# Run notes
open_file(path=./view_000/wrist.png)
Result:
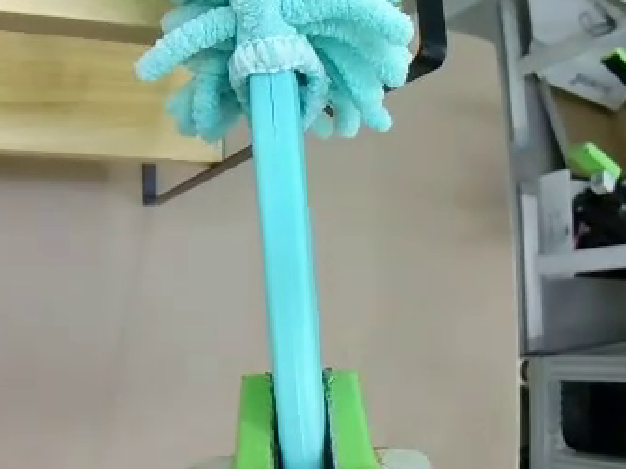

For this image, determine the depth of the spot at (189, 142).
roughly 38.5 cm
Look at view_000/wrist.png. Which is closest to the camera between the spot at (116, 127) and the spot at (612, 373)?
the spot at (116, 127)
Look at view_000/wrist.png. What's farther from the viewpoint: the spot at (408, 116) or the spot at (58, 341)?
the spot at (408, 116)
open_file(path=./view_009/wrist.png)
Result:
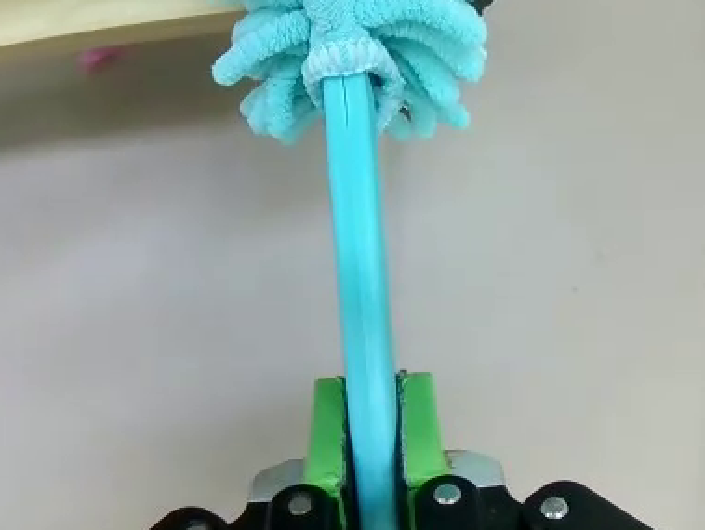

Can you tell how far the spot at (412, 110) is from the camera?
roughly 14.9 cm
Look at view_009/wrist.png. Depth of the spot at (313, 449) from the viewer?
roughly 12.3 cm
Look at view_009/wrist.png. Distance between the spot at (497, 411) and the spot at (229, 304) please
roughly 16.1 cm
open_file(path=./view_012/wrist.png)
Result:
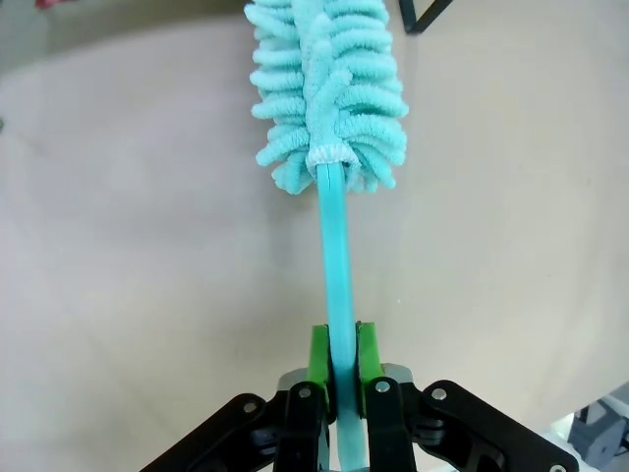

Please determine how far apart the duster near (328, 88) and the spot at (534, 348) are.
roughly 31.2 cm
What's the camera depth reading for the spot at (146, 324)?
roughly 23.6 cm
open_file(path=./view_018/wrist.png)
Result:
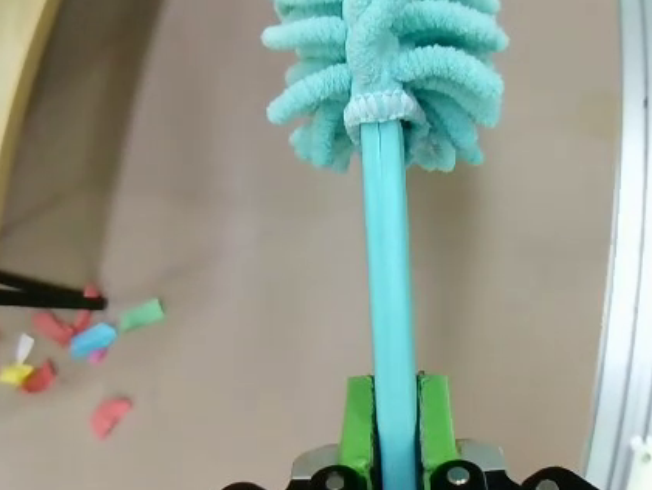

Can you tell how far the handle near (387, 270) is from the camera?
roughly 12.5 cm
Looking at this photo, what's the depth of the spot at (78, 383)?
roughly 45.1 cm
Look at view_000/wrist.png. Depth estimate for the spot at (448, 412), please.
roughly 67.4 cm
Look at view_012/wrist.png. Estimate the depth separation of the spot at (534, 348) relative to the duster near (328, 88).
roughly 17.5 cm
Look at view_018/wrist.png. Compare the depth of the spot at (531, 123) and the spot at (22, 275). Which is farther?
the spot at (22, 275)
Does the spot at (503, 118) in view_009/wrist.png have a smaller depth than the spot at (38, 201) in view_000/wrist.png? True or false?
true
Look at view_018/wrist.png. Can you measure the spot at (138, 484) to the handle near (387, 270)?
roughly 40.2 cm
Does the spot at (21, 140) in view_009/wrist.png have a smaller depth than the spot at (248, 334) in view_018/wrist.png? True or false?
true
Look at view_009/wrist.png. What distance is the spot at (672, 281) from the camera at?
roughly 39.8 cm
